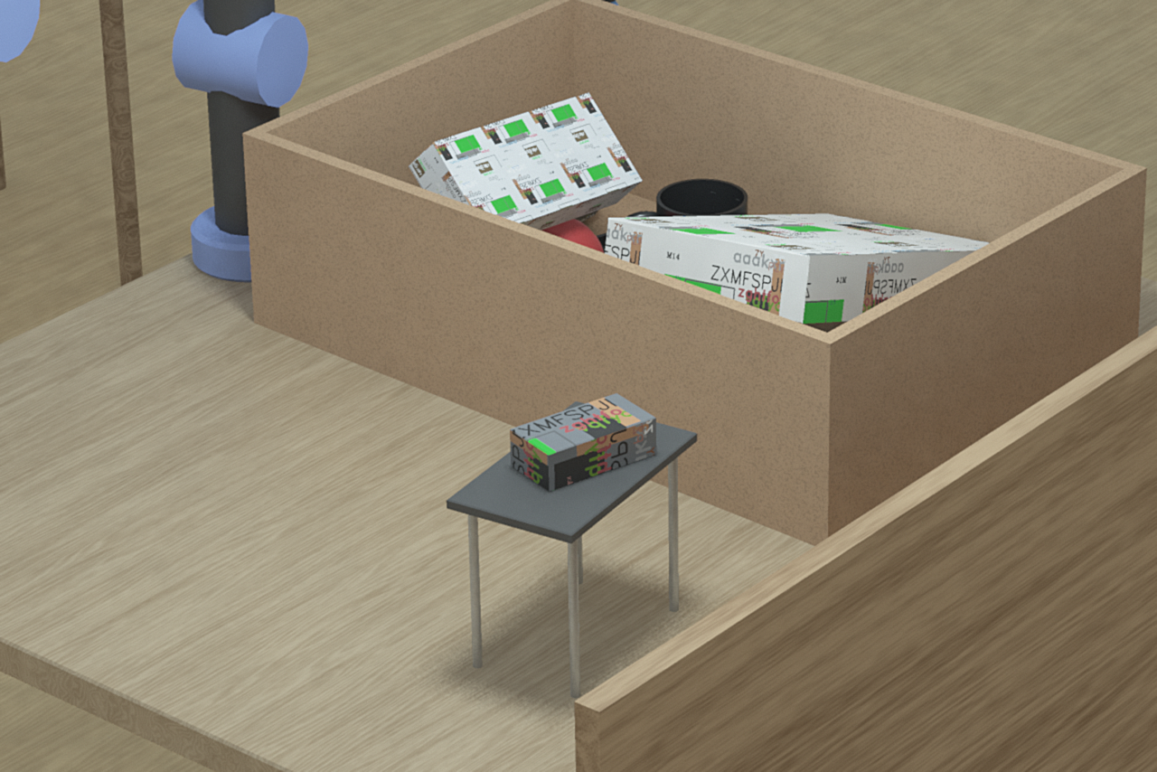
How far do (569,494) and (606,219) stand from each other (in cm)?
75.8

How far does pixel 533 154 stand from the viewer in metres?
3.224

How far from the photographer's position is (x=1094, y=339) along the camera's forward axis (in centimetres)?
314.5

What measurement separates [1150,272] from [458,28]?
120.8cm

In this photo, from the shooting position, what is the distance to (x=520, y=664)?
280.5cm

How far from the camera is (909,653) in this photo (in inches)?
107.15

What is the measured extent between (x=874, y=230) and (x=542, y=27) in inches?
15.10

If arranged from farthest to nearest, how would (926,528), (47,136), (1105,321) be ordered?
(47,136) > (1105,321) > (926,528)

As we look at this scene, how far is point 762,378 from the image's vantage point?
292.3 centimetres

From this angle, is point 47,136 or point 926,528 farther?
point 47,136

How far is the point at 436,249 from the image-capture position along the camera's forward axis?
122.59 inches

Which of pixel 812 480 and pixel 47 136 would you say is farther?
pixel 47 136

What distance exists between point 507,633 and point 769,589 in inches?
12.71

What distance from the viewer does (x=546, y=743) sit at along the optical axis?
2713 millimetres

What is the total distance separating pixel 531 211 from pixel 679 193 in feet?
0.577

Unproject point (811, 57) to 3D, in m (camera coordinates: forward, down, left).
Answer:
(5.551, -0.456, -0.323)

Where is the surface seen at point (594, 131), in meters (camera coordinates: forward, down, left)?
(3.277, -0.208, -0.013)

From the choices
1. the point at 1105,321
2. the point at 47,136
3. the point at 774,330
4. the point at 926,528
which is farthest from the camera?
the point at 47,136

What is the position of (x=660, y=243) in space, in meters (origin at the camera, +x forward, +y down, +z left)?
(3.091, -0.110, -0.063)

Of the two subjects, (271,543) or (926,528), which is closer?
(926,528)

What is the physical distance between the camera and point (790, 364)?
289.9 cm

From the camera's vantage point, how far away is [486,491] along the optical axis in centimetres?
274.3

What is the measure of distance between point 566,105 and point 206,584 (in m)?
0.581
